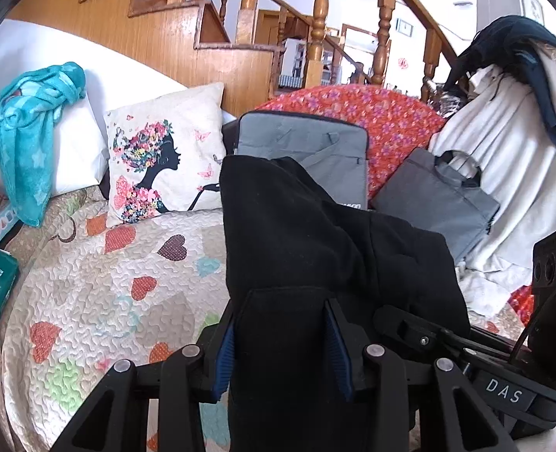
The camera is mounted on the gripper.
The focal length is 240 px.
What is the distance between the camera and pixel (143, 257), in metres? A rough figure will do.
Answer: 0.47 m
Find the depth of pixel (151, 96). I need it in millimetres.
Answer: 615 mm
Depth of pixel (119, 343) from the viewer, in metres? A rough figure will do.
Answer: 0.31 m
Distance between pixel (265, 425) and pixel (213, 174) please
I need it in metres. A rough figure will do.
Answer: 0.57 m
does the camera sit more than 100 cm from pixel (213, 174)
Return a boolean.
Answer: false
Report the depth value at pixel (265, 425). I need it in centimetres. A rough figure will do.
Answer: 8 cm
